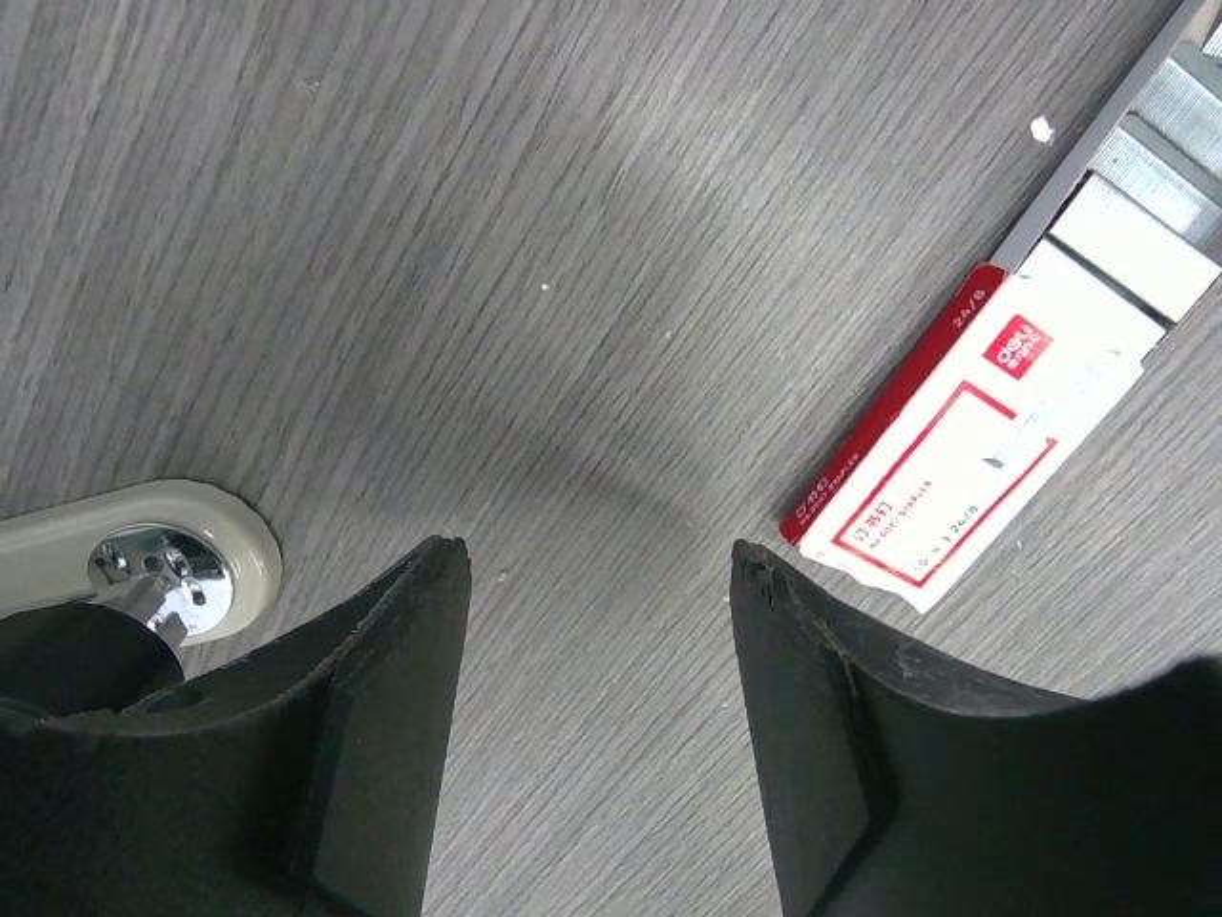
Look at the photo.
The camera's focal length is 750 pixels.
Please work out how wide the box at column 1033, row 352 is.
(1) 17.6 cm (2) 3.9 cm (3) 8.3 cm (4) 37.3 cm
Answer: (2)
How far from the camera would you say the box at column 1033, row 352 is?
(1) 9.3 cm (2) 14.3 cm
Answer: (2)
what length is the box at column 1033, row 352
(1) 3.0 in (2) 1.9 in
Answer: (1)
